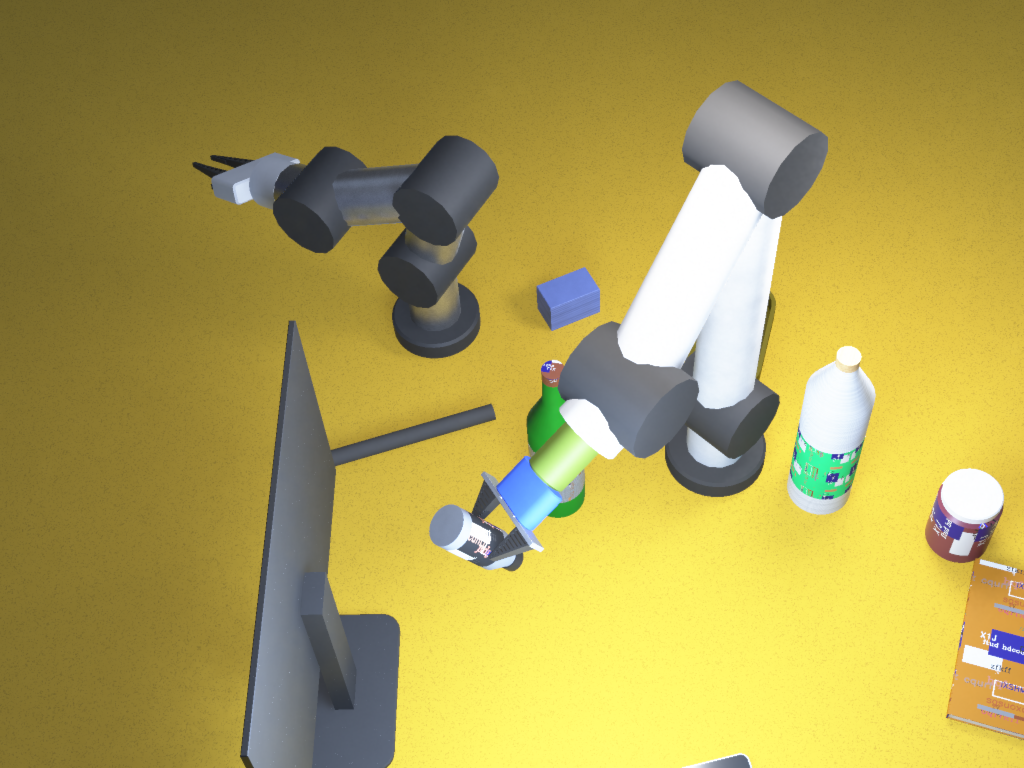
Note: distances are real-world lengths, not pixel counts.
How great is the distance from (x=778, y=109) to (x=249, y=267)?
1.059 m

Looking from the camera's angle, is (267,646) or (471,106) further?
(471,106)

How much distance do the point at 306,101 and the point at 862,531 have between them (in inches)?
48.49

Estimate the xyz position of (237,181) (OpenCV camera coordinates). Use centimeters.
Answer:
(-39.8, -29.3, 212.2)

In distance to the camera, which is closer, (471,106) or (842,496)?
(842,496)

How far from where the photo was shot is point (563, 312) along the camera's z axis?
2232mm

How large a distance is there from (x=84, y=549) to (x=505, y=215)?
2.787 feet

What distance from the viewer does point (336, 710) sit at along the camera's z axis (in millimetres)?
1898

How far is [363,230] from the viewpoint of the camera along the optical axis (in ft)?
7.861

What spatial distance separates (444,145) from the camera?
197.9 centimetres

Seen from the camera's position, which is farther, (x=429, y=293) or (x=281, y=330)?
(x=281, y=330)

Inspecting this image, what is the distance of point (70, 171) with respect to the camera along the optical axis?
2.507 m

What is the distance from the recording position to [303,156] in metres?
2.502

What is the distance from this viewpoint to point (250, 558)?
2.047 m

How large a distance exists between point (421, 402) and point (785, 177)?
793 mm

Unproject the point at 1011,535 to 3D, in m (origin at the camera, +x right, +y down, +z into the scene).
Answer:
(0.686, 0.208, 2.011)

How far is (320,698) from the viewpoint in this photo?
190.9cm
